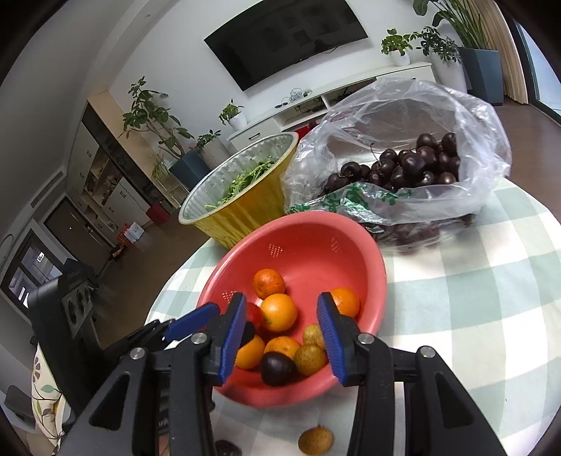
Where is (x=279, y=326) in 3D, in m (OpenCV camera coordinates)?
(-0.001, 0.077, 0.190)

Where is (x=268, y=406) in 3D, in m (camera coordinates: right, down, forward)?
(-0.009, 0.110, 0.114)

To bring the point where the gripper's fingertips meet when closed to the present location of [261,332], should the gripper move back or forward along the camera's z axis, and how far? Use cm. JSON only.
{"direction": "forward", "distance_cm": 8.1}

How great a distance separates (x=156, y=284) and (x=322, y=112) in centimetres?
215.3

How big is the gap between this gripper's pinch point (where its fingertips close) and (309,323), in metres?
0.09

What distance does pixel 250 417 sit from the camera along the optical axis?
16.1 cm

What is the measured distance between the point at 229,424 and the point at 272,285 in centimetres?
16.7

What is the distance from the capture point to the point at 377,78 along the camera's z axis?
1.22 metres

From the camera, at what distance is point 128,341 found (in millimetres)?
141

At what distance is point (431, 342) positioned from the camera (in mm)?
131

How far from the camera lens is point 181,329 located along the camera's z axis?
0.17 meters

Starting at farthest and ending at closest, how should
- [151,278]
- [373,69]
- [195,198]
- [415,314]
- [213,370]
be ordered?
[151,278] > [373,69] > [195,198] > [415,314] > [213,370]

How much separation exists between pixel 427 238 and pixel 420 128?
153mm

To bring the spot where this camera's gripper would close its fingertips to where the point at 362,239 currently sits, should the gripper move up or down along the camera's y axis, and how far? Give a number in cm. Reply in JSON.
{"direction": "up", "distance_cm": 4.0}

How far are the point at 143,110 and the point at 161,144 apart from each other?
0.59 meters

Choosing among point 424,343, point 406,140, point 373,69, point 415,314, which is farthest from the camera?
point 373,69

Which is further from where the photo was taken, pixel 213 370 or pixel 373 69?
pixel 373 69

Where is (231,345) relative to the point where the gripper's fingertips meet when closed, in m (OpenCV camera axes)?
(-0.022, 0.005, -0.049)

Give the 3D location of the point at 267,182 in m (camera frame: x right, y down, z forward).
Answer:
(-0.017, -0.078, 0.265)

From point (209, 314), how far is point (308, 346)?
0.10 m

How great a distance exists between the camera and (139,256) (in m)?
2.62

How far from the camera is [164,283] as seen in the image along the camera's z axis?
1.64m

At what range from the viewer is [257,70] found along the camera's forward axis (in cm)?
157.1

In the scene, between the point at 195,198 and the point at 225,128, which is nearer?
the point at 195,198

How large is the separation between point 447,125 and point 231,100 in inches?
88.80

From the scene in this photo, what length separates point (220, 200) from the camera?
45.5 centimetres
